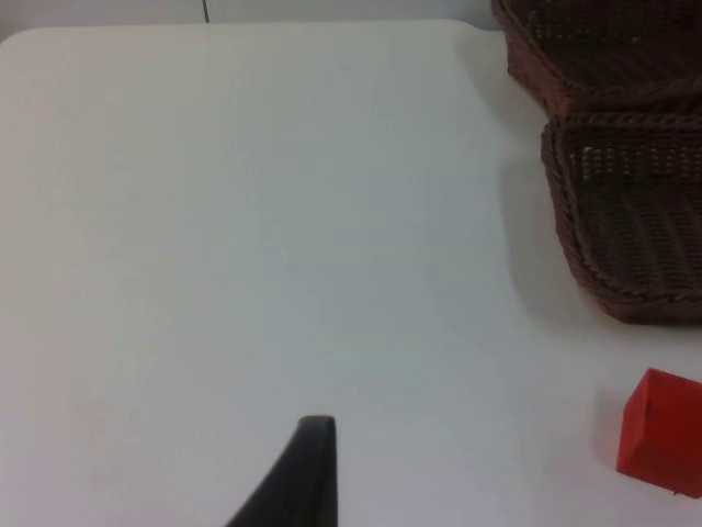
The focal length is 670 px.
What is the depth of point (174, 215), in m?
0.550
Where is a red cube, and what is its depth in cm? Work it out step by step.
Location: (661, 427)
Edge pixels: (658, 486), (673, 375)
Span in the image = √((673 − 658)² + (486 − 375)²) = 112 px
True span ≈ 6.7 cm
Depth = focal length × true span / span in the image = 670 × 6.7 / 112 = 40.1 cm
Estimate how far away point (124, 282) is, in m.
0.505
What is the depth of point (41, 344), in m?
0.468
